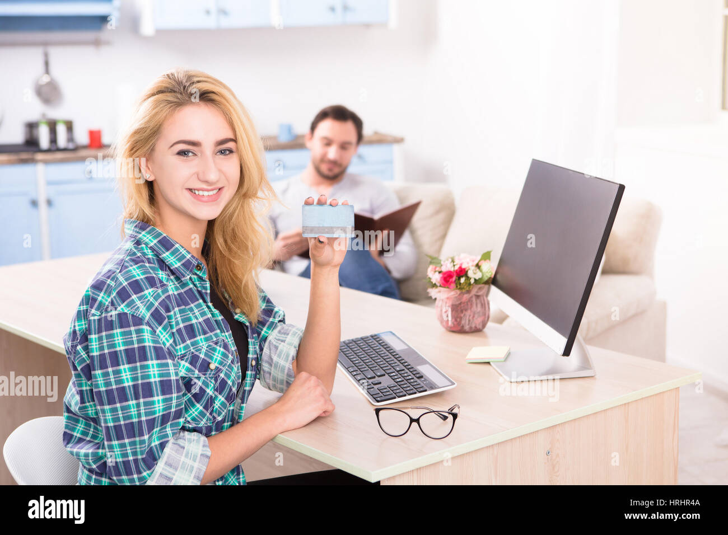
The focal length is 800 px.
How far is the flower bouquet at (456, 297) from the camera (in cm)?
189.3
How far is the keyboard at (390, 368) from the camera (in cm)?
164.2
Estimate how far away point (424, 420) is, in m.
1.389
